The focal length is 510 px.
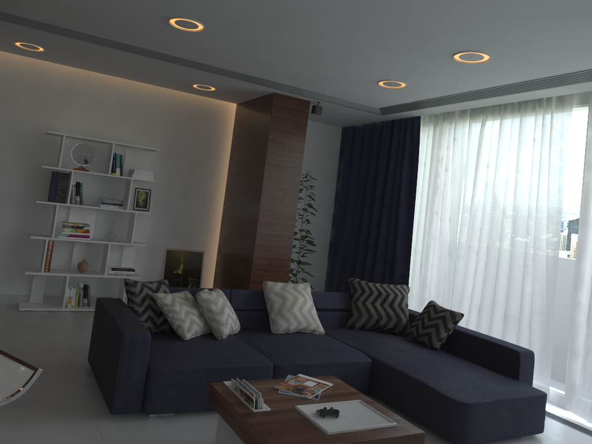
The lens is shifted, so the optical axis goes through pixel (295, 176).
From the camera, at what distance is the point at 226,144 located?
645 cm

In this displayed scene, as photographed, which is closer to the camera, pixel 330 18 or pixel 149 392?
pixel 149 392

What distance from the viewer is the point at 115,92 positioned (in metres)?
5.80

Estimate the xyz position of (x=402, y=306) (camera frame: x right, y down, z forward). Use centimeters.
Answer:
(97, 119, 467)

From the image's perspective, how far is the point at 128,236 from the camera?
5771 millimetres

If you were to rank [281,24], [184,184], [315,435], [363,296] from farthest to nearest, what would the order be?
[184,184] → [363,296] → [281,24] → [315,435]

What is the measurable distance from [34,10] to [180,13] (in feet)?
3.93

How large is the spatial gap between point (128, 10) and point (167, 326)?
7.46 ft

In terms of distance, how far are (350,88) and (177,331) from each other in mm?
2720

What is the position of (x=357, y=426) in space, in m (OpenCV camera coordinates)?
(0.29, 1.18, 2.41)

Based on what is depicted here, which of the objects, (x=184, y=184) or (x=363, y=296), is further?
(x=184, y=184)

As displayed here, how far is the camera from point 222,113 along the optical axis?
643 centimetres

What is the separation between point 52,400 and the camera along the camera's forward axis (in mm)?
3101

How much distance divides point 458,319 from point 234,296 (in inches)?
73.3

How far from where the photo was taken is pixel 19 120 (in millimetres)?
5333

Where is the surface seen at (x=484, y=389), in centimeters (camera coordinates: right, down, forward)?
(124, 140, 336)

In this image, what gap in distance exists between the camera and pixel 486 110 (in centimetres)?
510

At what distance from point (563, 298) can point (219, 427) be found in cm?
307

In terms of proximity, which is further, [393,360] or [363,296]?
[363,296]

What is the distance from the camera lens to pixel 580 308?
3996mm

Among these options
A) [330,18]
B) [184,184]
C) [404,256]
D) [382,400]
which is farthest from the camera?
[184,184]

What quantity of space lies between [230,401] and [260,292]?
71.7 inches

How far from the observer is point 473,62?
3.74 m
